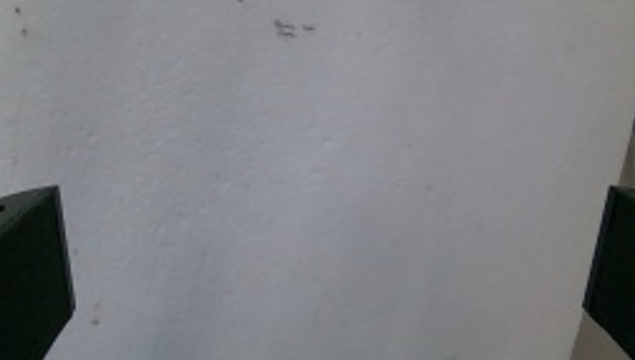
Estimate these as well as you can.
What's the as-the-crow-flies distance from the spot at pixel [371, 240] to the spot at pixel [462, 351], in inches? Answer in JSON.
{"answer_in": 2.8}

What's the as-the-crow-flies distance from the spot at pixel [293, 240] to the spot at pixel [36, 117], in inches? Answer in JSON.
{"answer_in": 4.5}

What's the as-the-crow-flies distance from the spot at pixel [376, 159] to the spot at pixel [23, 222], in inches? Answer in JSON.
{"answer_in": 6.8}

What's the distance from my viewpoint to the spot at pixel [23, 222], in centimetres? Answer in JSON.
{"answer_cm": 8.0}

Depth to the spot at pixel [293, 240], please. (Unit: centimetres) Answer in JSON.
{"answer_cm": 23.5}

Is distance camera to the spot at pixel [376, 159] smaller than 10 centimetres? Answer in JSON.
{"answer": false}

